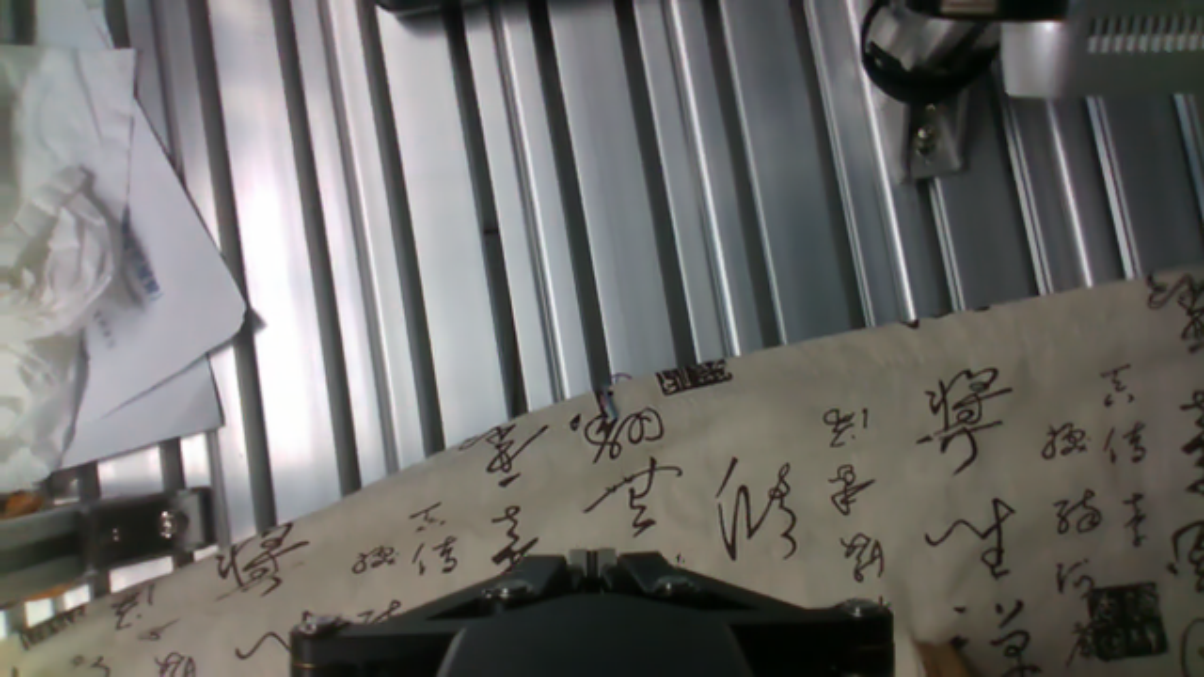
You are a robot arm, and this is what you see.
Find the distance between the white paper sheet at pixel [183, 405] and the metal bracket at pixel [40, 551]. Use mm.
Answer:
82
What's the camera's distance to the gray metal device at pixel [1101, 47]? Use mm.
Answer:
192
